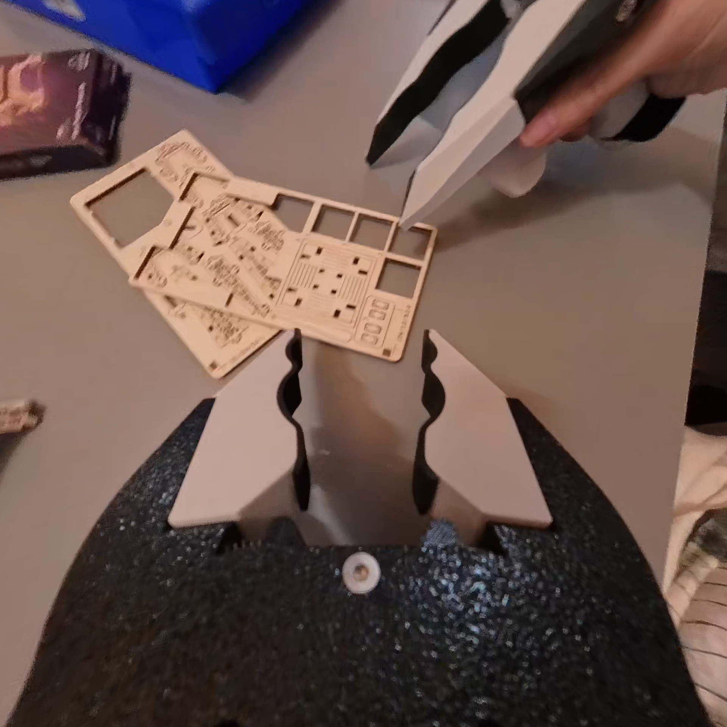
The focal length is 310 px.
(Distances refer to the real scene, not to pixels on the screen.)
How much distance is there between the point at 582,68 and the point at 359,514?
215 millimetres

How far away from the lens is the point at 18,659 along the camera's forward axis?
13.3 cm

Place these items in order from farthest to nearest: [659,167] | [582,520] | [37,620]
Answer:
1. [659,167]
2. [37,620]
3. [582,520]

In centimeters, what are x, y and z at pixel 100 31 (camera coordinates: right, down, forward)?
(-19.7, -24.9, 22.8)

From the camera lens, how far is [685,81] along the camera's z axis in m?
0.142

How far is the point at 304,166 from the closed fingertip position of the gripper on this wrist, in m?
0.137

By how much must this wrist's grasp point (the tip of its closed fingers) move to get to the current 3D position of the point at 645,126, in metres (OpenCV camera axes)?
(0.156, -0.116, 0.016)

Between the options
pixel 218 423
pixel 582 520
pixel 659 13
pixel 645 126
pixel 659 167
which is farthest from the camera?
pixel 659 167

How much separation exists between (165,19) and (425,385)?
0.271 m

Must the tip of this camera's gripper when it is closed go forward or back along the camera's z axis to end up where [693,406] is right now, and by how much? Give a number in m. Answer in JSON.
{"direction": "forward", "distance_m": 0.081}

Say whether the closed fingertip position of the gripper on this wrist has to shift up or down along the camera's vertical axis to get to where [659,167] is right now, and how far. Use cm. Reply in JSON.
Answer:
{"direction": "up", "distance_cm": 11.7}

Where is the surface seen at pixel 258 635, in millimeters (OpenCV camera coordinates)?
(-15, 39, 43)

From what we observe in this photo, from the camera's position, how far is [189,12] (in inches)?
6.79

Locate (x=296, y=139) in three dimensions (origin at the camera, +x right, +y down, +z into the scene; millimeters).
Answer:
(-47, -157, 214)

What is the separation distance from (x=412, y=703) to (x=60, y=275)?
0.259 metres

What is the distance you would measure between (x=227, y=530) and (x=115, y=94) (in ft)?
1.021

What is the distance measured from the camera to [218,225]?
0.629ft

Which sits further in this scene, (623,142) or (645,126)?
(623,142)

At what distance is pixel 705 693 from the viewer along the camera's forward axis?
0.142 m

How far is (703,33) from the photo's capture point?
12.0 centimetres

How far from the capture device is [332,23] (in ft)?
0.810

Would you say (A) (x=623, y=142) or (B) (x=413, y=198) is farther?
(A) (x=623, y=142)

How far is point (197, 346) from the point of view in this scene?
17.0 cm

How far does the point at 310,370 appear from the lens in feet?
0.555

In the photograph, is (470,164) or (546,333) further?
(546,333)

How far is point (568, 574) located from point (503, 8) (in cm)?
22.3

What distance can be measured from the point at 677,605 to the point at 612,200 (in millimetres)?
240
